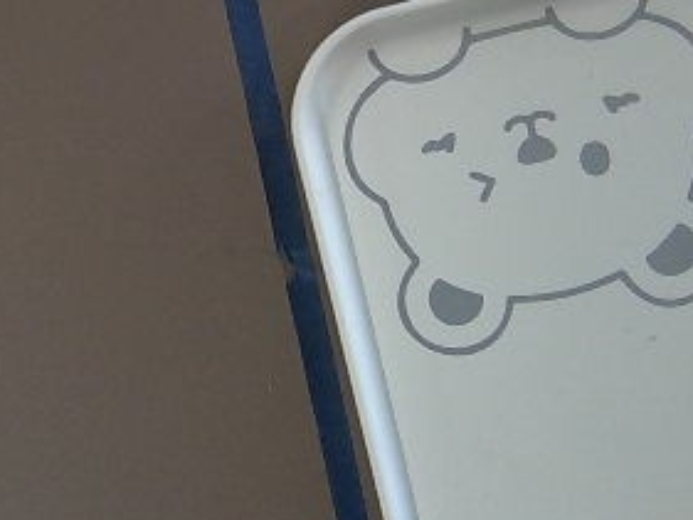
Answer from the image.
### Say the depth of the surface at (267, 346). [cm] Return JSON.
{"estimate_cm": 36.5}

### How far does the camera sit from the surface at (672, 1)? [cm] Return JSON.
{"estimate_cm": 35.9}

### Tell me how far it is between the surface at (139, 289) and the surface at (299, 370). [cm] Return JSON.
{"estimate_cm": 5.7}

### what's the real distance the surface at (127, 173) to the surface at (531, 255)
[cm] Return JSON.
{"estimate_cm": 12.8}

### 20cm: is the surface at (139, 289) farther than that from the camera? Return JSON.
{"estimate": true}

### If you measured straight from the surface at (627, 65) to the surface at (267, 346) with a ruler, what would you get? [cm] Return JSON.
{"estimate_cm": 14.0}

